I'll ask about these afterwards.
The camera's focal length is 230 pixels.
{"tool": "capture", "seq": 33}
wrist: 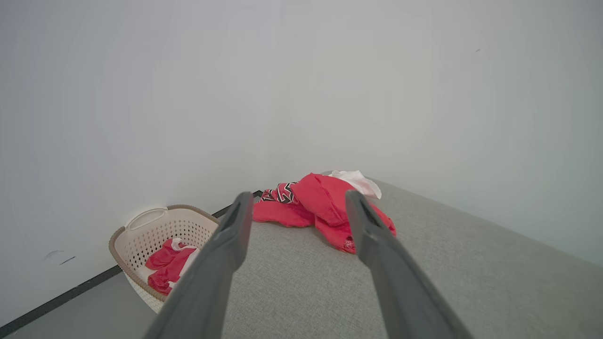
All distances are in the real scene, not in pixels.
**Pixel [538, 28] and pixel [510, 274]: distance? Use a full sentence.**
The segment joining pixel [538, 28] and pixel [510, 274] has a length of 19.9 inches.

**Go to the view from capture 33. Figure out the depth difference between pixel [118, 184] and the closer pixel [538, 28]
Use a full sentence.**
How much farther pixel [118, 184] is than pixel [538, 28] from the camera: 5.5 inches.

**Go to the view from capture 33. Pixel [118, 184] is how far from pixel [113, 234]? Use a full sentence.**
The real-world distance between pixel [113, 234] and pixel [118, 184] is approximately 5.3 inches.

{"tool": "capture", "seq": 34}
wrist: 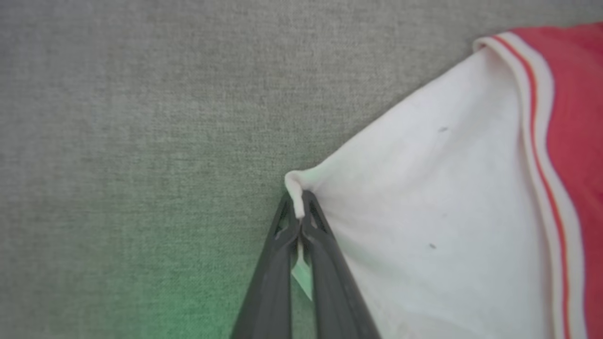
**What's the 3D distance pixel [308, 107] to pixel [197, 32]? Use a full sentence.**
The segment joining pixel [308, 107] and pixel [197, 32] has a length of 2.3 inches.

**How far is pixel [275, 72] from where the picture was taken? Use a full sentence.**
The camera sees pixel [275, 72] at a depth of 4.0 inches.

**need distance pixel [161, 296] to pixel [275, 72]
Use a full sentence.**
The estimated distance from pixel [275, 72] to pixel [161, 296] is 4.2 inches.

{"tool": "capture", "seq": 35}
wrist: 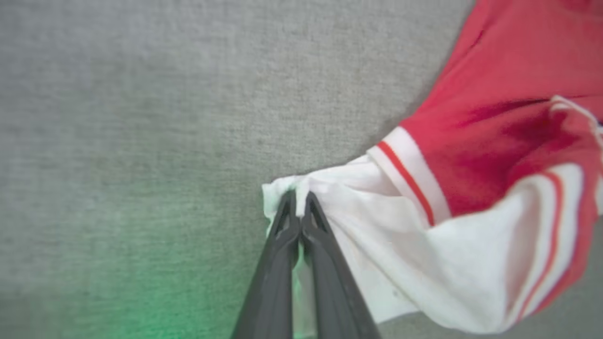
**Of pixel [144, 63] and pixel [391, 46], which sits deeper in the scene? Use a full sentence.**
When pixel [144, 63] and pixel [391, 46] are compared by camera distance, the farther is pixel [391, 46].

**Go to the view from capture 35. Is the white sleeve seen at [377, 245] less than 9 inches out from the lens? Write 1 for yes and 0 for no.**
1

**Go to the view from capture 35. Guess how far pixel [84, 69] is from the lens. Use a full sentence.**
Measured from the camera, pixel [84, 69] is 3.4 inches away.

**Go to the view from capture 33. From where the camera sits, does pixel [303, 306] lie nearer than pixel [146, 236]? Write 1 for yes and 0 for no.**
1

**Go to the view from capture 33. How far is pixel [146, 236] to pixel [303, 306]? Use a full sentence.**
Measured point to point, pixel [146, 236] and pixel [303, 306] are 24.8 inches apart.

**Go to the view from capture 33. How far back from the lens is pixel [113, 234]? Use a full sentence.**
The photo places pixel [113, 234] at a depth of 23.4 inches.

